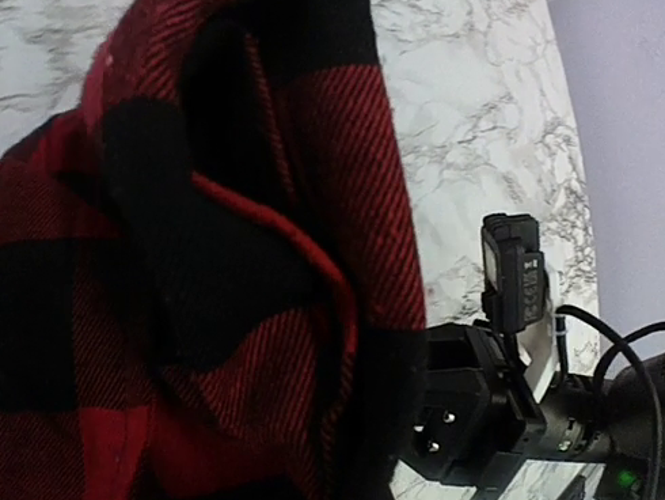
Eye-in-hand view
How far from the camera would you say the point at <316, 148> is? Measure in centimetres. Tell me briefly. In camera coordinates, the point at <316, 148> has a depth of 6.9 cm.
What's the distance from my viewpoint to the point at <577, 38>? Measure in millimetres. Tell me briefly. In camera coordinates, the point at <577, 38> has a depth of 575 mm.
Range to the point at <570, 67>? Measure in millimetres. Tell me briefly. From where the picture was taken, the point at <570, 67> is about 595 mm away.
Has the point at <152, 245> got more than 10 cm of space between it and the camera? No.
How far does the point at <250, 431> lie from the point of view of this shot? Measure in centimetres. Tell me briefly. The distance between the lens and the point at <250, 431> is 7.3 cm.
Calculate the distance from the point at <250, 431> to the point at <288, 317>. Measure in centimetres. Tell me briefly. Straight-line distance, the point at <250, 431> to the point at <288, 317>: 2.1 cm.
